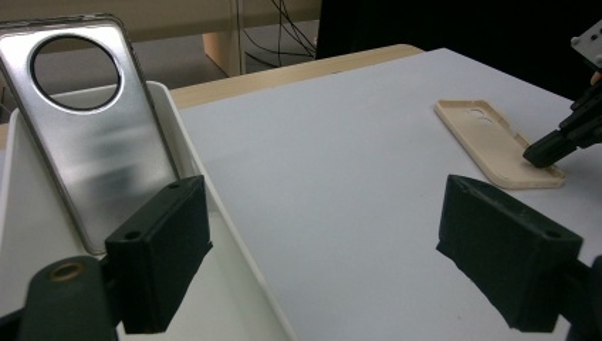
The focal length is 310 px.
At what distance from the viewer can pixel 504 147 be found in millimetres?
375

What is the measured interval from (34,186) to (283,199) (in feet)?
0.59

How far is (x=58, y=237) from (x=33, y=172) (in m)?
0.04

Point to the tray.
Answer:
[234,256]

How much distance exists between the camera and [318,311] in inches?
8.39

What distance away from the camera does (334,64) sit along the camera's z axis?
0.58 meters

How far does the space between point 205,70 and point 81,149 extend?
190.9 centimetres

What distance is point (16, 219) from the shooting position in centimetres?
15.5

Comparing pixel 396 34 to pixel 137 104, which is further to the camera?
pixel 396 34

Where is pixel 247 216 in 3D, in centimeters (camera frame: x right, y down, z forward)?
(-4.7, 4.0, 27.1)

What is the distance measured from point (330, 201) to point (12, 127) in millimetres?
238

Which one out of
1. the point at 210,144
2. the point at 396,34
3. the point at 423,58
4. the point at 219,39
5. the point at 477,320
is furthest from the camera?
the point at 219,39

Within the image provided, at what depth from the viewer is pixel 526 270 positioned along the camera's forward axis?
0.07 metres

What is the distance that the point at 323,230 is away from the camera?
26.6cm

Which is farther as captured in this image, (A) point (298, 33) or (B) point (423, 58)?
(A) point (298, 33)

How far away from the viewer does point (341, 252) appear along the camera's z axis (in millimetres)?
251

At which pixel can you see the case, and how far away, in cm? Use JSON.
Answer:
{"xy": [490, 142], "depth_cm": 38.0}

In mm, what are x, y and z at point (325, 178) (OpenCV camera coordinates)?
(26, 8, 316)

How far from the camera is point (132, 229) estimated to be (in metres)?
0.07
